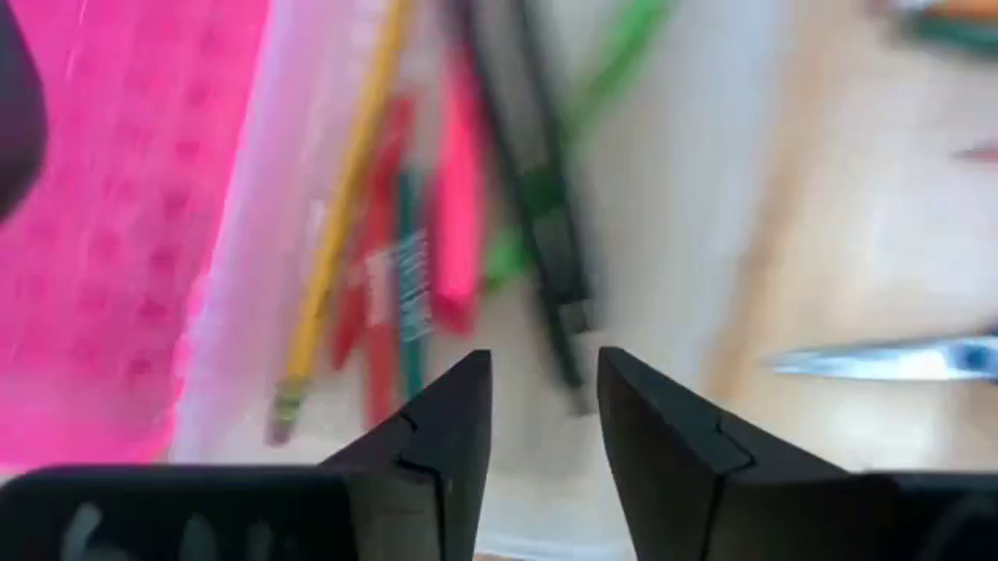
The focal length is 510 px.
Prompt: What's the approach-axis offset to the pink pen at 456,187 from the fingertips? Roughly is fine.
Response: About 6 centimeters

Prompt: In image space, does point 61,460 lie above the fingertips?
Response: No

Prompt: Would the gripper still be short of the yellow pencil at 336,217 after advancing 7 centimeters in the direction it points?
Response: No

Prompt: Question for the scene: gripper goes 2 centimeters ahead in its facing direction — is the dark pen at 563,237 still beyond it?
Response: Yes

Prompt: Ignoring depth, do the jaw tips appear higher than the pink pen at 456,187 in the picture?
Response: No

